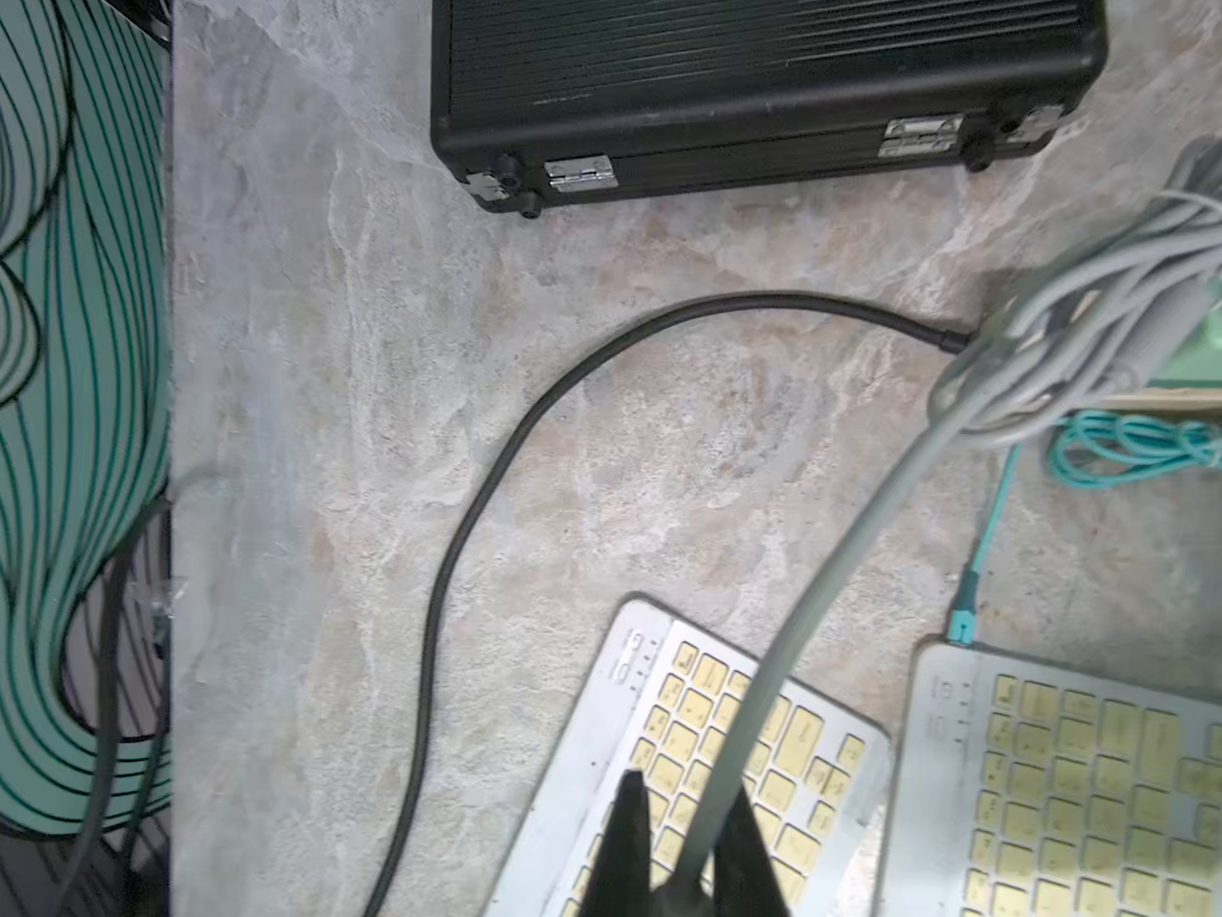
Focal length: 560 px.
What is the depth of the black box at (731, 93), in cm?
25.1
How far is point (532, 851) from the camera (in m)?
0.292
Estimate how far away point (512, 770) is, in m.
0.299
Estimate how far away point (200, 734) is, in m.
0.331
